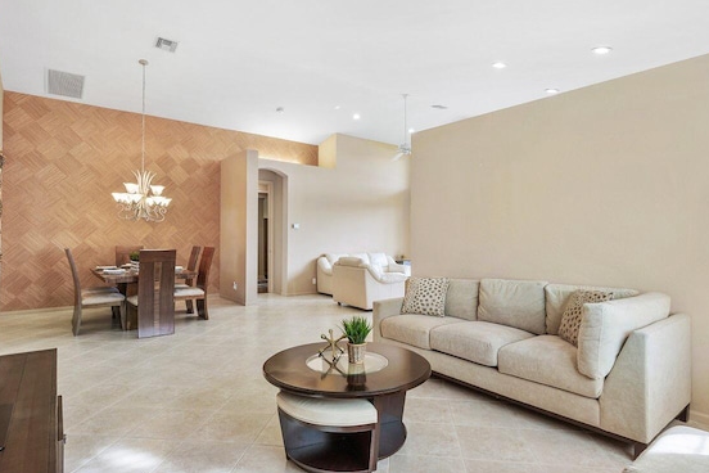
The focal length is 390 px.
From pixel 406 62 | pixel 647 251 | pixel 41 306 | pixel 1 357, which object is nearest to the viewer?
pixel 1 357

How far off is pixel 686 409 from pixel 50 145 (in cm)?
813

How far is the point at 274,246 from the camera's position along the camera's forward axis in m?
8.44

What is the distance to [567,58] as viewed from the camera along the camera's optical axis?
4.53 meters

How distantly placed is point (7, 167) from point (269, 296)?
4.60 metres

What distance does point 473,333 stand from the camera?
3.03 metres

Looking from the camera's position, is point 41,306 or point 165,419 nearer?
point 165,419

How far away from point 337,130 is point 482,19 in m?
4.82

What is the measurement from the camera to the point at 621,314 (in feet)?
7.60

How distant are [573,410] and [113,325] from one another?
17.8 ft

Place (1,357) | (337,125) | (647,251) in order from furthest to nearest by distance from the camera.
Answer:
(337,125)
(647,251)
(1,357)

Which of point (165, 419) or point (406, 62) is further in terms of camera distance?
point (406, 62)

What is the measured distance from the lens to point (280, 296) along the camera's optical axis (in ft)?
26.3

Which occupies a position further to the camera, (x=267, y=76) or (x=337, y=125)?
(x=337, y=125)

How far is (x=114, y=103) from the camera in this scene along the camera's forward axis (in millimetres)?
6379

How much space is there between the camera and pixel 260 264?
9.56 m

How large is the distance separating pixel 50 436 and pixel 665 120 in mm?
3844

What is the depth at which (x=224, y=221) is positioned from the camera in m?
7.52

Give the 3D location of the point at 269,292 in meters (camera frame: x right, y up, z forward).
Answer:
(-1.85, -1.20, 8.52)

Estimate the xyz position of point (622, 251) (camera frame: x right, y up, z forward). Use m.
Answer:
(2.07, -0.11, 3.01)

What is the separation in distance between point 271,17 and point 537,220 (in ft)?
11.1

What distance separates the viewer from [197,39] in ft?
15.8

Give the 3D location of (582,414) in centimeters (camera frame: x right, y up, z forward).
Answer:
(139, -108, 240)
